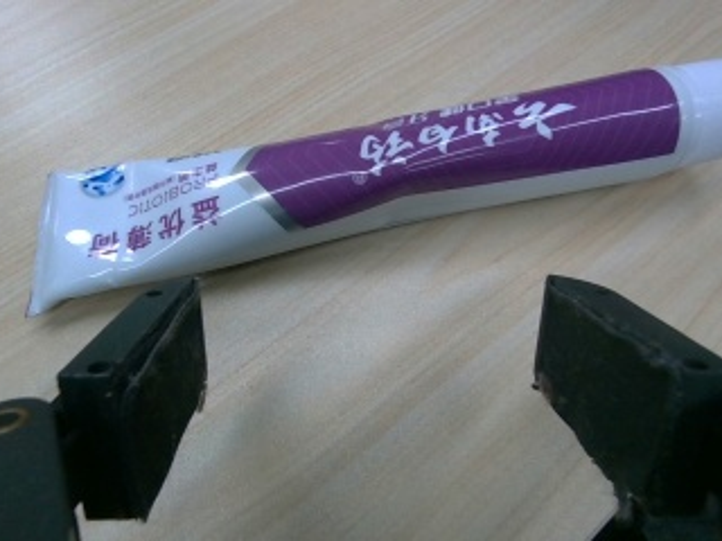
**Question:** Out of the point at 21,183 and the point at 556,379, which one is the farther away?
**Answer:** point at 21,183

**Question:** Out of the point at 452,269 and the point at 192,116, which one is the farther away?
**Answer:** point at 192,116

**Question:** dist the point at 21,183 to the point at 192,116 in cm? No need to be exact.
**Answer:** 6

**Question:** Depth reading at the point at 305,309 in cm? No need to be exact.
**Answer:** 13

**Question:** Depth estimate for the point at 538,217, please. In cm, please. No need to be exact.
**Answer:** 15

